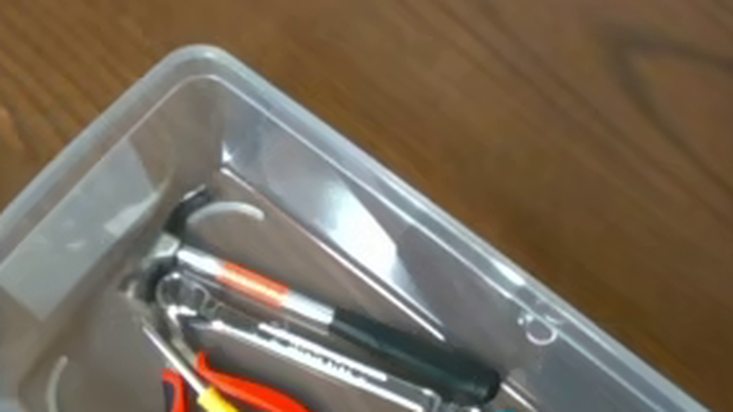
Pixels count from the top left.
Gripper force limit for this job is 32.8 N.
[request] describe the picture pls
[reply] A slightly blurry view from above of a see-through plastic bin with a few hand tools in it, sitting on a brown wood-grain surface.
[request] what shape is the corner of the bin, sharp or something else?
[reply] Rounded corner
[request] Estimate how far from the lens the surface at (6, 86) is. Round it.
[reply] Roughly 44 cm
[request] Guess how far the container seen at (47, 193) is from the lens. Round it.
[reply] Roughly 30 cm
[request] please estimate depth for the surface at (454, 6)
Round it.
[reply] Roughly 47 cm
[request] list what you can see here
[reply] A clear plastic bin on a wooden surface, holding a hammer, a metal wrench, a tool with red handles and a thin metal tool with a yellow part.
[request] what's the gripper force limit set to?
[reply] The gripper force limit is 32.8 N.
